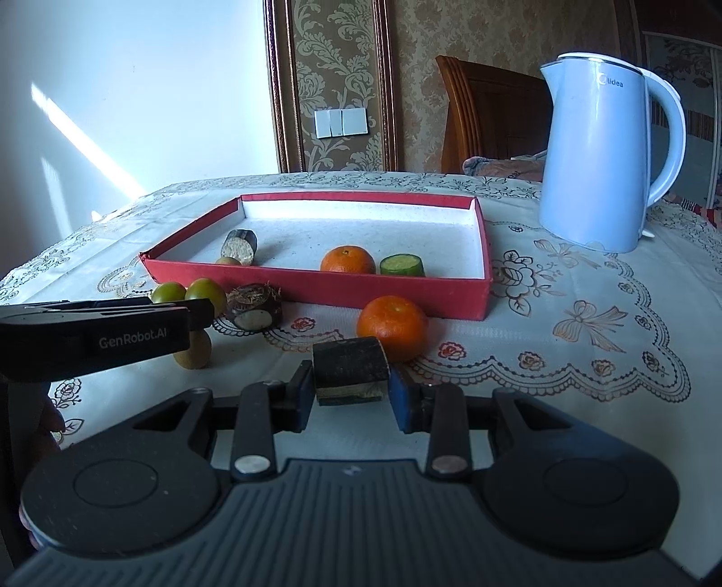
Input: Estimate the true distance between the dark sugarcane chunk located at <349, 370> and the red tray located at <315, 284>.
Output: 11.7 cm
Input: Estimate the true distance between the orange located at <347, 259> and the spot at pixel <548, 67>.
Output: 34.5 cm
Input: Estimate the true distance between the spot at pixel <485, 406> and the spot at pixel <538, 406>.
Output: 1.6 cm
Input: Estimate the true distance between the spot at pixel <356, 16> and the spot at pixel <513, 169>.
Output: 73.6 cm
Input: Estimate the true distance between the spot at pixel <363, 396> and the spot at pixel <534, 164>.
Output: 125.1 cm
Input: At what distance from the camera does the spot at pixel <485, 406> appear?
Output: 8.4 cm
